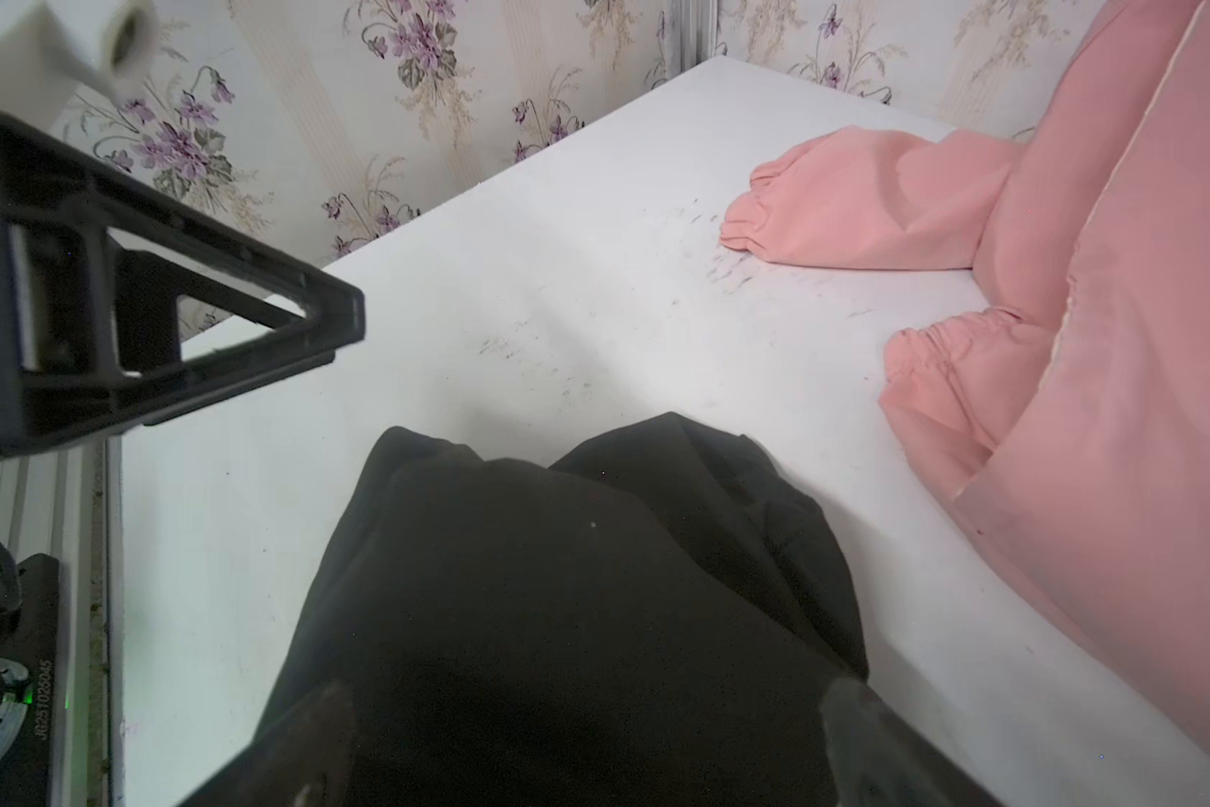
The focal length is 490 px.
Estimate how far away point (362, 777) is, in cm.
12.8
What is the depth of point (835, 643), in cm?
18.1
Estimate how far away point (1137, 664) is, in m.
0.146
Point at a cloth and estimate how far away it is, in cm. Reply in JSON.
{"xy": [865, 199], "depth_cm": 31.6}
